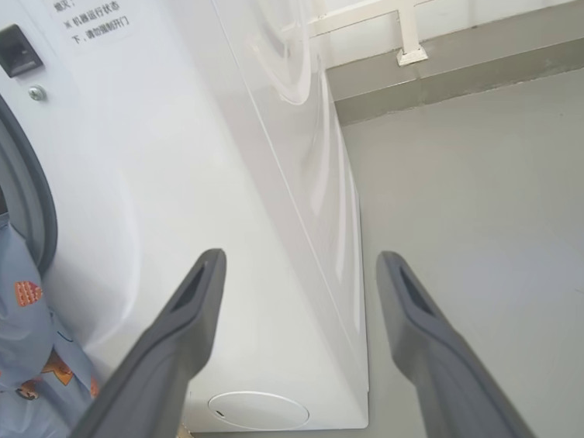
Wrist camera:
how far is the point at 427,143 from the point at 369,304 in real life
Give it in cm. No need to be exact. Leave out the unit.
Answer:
38
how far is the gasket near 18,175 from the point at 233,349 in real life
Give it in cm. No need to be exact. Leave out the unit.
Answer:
19
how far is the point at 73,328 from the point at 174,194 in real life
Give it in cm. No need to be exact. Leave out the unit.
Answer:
21
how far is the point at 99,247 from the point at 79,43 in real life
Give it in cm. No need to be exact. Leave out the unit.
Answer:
15
